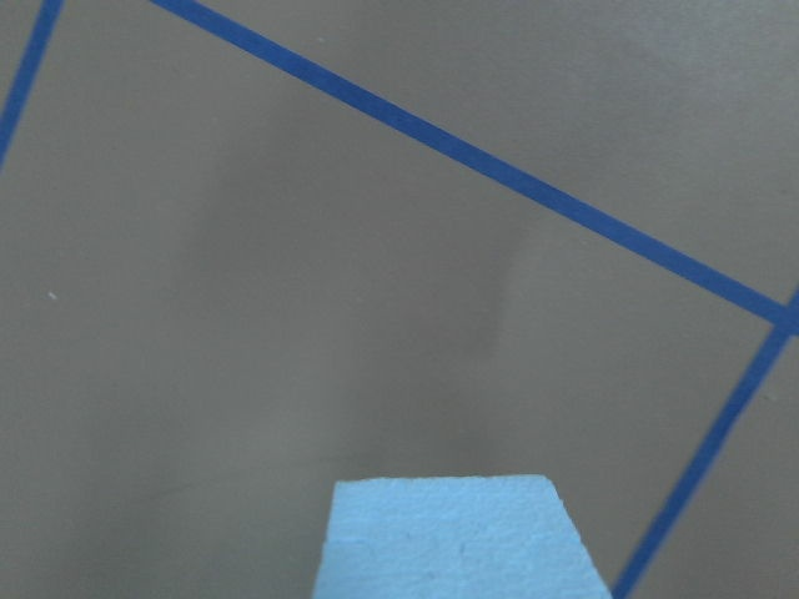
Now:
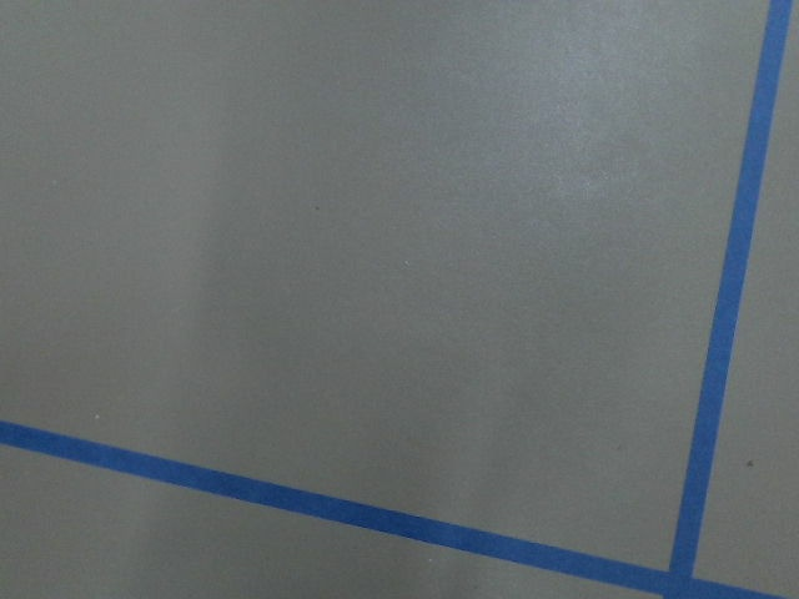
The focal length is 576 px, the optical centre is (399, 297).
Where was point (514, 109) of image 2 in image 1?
out of view
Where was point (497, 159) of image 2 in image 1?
out of view
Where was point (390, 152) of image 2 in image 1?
out of view
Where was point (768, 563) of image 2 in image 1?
out of view
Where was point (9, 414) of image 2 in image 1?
[307, 49]
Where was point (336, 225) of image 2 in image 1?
out of view
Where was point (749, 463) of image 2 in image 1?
out of view
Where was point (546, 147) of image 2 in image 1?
out of view
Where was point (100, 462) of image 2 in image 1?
[386, 110]
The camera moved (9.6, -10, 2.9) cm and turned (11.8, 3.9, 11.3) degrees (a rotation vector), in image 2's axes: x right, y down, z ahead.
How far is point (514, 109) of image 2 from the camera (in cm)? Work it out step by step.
In image 1: out of view, so can't triangulate
Estimated depth ≈ 26.4 cm
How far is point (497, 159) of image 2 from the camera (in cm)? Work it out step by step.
In image 1: out of view, so can't triangulate
Estimated depth ≈ 26.3 cm
